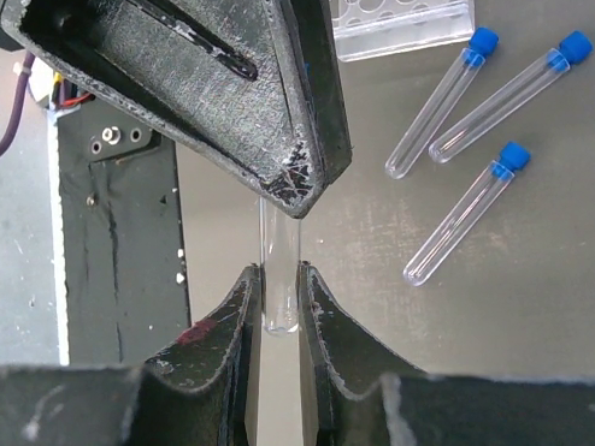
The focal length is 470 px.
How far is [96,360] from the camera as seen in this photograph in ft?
1.148

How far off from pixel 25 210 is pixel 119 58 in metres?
0.333

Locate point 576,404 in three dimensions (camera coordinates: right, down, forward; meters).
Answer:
(0.019, 0.013, 0.033)

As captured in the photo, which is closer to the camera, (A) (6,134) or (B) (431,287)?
(B) (431,287)

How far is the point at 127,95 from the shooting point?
11.3cm

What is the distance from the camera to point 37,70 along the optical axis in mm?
396

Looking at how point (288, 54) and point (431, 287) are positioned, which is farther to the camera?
point (431, 287)

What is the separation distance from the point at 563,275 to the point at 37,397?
24.2 cm

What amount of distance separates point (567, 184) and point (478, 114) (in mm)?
55

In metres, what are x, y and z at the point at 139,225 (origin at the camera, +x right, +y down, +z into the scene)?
(-0.115, 0.002, 0.340)

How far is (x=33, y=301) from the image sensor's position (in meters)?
0.383

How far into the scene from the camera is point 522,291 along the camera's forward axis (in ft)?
0.765

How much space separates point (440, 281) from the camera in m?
0.251

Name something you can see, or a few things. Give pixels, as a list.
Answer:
- clear blue-capped test tube (280,284)

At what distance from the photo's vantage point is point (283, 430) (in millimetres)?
287

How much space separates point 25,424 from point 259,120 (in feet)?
0.299

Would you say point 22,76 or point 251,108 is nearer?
point 251,108

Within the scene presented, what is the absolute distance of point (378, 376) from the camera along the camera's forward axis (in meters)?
0.070
